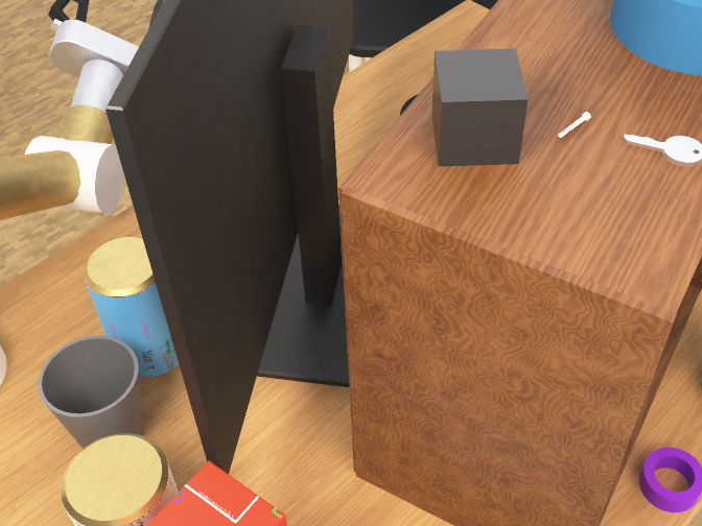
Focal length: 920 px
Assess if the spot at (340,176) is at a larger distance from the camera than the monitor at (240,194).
Yep.
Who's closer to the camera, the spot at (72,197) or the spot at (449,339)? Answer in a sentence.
When the spot at (72,197) and the spot at (449,339) are compared by distance to the camera, the closer is the spot at (449,339).
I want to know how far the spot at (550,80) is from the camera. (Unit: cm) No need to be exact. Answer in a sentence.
From where the picture was taken, the spot at (550,80) is about 59 cm away.
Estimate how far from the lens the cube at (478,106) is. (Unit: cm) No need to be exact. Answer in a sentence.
The cube at (478,106) appears at a camera distance of 50 cm.
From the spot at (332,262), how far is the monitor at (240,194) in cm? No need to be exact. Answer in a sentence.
The 3D distance between the spot at (332,262) and the monitor at (240,194) comes to 25 cm.
